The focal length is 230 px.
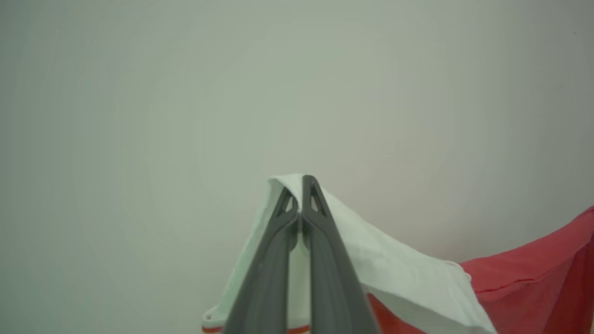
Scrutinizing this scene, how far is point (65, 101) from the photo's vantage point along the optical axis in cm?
25.3

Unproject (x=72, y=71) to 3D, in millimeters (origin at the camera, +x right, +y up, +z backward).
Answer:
(-260, 105, -253)

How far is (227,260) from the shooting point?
273 millimetres

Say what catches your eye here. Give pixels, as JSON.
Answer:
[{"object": "garment", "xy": [403, 273]}]

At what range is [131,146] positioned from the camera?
0.904 feet

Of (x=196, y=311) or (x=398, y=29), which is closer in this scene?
(x=196, y=311)

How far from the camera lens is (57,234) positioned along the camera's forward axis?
25.1 centimetres

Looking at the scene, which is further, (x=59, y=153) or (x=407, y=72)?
(x=407, y=72)

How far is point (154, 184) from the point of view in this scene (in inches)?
11.12

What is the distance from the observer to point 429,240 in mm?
340

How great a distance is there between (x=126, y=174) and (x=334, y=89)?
0.975ft

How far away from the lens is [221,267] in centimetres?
27.0

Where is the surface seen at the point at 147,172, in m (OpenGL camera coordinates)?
(-0.182, -0.015, -0.280)

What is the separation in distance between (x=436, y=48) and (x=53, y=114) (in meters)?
0.547

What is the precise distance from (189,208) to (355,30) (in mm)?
344

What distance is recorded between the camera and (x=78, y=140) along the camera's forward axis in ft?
0.851

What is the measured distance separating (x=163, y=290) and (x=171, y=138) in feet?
0.593
